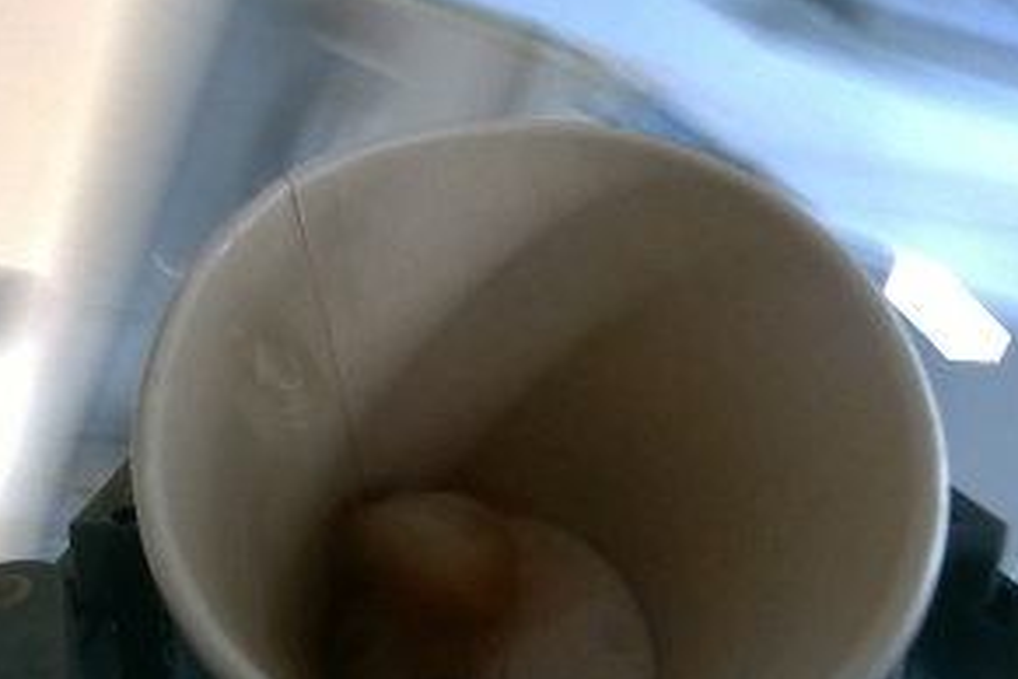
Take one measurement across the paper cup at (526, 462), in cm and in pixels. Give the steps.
Actual span ≈ 7.3 cm
Opposite edges: (134, 462), (942, 462)
Apparent span = 942 - 134 = 808 px
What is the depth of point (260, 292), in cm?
8.8
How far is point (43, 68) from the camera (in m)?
0.370
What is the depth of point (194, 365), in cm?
7.9
